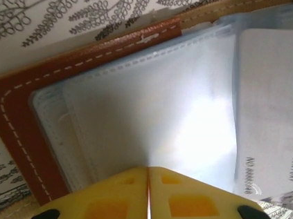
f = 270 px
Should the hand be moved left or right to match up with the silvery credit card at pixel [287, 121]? Right
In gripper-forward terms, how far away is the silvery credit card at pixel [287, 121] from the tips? About 5 mm
